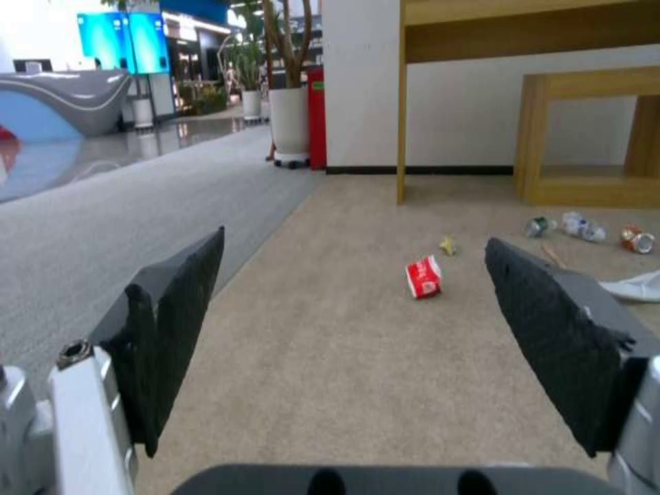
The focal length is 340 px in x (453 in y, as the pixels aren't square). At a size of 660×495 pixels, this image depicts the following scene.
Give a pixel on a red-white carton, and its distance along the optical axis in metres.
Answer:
(424,277), 1.042 metres

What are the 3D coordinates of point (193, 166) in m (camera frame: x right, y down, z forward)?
(-1.279, -0.583, 3.077)

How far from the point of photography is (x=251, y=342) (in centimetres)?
89.2

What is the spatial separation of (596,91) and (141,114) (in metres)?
7.34

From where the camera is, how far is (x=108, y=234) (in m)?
1.69

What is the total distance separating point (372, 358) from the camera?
31.95 inches

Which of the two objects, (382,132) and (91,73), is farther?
(91,73)

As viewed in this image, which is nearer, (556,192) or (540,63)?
(556,192)

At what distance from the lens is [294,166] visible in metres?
2.70

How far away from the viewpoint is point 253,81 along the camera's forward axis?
258.23 inches

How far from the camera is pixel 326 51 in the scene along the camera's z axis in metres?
2.24

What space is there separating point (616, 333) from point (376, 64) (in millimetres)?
2323

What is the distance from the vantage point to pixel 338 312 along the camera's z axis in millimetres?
981

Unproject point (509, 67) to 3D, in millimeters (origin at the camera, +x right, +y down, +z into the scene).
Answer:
(1092, -843, 2025)

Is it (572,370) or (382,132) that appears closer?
(572,370)

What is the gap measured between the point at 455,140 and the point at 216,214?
60.81 inches

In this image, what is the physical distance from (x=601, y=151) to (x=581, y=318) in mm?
2498

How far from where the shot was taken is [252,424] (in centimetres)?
67.6
